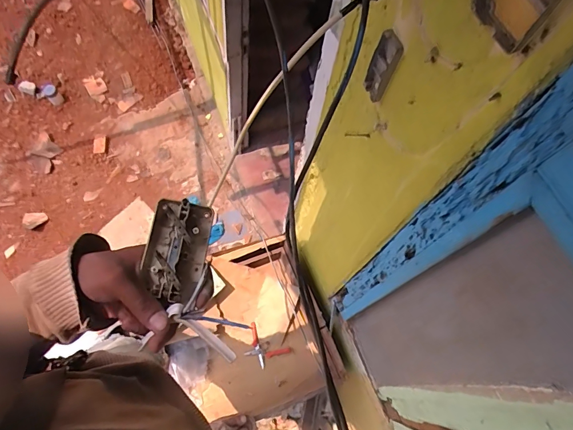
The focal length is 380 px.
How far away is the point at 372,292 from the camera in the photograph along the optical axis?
1.042 metres

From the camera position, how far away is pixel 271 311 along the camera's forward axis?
1472mm

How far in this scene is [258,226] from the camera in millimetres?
2289

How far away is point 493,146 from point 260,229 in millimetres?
1811

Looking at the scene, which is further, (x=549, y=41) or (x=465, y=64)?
(x=465, y=64)

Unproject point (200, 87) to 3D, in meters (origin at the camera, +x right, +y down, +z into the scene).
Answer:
(-0.613, -0.904, 2.678)

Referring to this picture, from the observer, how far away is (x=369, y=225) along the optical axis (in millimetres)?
937

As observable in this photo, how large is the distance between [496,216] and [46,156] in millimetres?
2740

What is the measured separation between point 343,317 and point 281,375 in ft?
1.096

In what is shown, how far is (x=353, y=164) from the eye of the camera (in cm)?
89.2

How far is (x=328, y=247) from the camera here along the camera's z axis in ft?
4.211

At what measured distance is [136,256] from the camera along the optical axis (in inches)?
13.64

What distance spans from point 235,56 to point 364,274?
1226 mm

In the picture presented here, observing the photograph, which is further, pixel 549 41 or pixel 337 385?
pixel 337 385

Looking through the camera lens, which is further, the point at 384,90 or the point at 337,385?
the point at 337,385

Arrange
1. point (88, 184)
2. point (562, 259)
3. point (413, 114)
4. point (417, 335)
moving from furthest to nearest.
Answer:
1. point (88, 184)
2. point (417, 335)
3. point (413, 114)
4. point (562, 259)

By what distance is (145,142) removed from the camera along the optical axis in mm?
2616

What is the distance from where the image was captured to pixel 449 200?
0.632 metres

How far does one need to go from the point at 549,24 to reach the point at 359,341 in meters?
1.071

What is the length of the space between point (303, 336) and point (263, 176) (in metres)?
1.271

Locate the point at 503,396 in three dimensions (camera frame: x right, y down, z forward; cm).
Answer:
(35.6, 30.1, 67.3)

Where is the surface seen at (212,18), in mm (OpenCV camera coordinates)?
(-362, -953, 1828)

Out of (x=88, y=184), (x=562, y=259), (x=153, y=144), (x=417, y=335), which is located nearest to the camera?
(x=562, y=259)
